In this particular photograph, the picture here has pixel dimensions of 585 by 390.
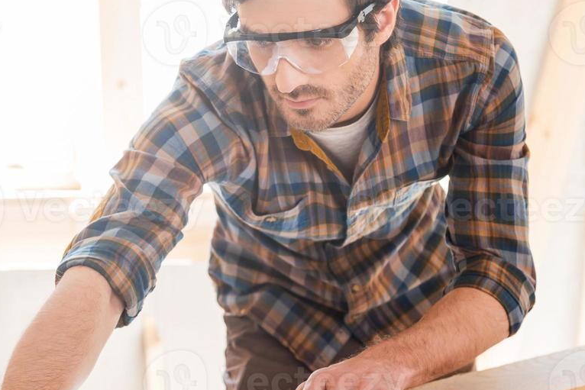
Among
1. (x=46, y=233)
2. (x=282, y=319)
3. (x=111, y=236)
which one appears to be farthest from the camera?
(x=46, y=233)

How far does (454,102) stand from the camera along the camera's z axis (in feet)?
6.08

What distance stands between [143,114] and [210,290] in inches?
27.3

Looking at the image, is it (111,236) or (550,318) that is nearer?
(111,236)

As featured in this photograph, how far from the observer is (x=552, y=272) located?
3453 mm

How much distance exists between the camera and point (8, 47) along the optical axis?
11.3 ft

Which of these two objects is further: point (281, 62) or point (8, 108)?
point (8, 108)

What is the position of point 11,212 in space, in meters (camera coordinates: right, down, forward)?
(-0.98, 0.06, 3.19)

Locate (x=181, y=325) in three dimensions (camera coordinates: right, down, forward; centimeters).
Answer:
(-39, 46, 326)

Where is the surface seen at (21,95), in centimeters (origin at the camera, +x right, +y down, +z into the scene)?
(-103, -38, 348)

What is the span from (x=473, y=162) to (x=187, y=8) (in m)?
1.91

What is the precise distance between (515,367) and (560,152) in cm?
180

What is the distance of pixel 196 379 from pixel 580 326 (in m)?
1.41

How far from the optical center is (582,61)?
3361 mm

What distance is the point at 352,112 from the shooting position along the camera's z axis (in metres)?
1.81

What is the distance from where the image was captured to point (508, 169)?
1.84 meters

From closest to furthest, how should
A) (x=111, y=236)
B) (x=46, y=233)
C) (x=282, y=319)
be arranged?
(x=111, y=236)
(x=282, y=319)
(x=46, y=233)

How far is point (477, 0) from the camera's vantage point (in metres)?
3.28

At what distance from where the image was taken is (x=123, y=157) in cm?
167

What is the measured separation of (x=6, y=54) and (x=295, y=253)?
1.93 metres

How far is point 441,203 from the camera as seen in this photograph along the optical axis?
2167 mm

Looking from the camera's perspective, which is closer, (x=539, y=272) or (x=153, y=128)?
(x=153, y=128)

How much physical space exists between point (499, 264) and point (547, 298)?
1736 mm
